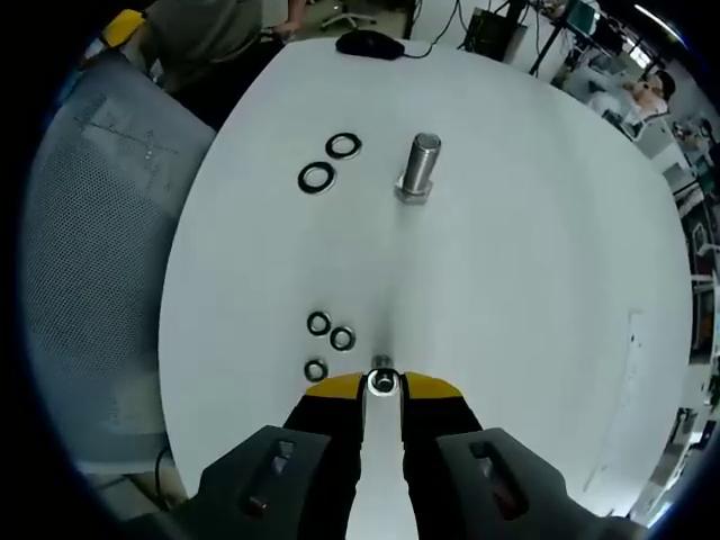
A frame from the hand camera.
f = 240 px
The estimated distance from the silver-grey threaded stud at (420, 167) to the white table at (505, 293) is 0.13 meters.
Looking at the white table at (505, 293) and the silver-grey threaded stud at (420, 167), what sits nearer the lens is the silver-grey threaded stud.
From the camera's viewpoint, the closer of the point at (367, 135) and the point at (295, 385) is the point at (295, 385).
